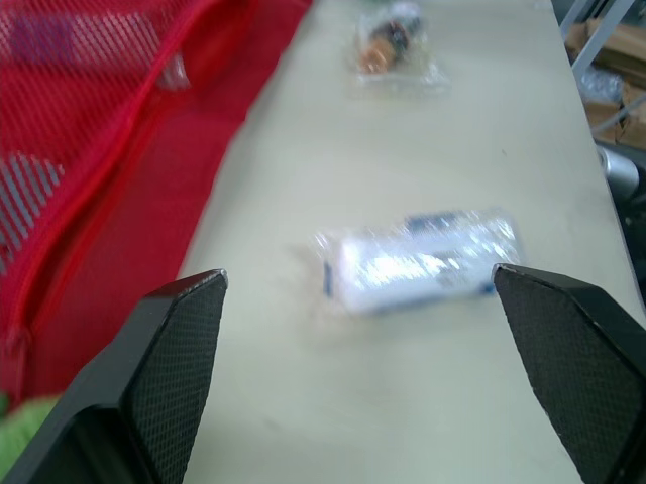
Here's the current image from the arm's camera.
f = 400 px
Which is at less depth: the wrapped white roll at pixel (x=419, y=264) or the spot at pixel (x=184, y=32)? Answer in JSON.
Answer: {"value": "wrapped white roll at pixel (x=419, y=264)"}
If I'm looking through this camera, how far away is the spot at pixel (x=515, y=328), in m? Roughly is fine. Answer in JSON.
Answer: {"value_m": 0.09}
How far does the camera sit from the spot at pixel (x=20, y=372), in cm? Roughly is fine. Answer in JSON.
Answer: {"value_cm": 12}
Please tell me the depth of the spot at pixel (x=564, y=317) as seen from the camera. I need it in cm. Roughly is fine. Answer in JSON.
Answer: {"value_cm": 7}
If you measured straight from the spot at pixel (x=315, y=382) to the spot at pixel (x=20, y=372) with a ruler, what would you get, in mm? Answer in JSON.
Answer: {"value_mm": 95}
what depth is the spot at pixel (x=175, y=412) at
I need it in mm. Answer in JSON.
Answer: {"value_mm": 68}
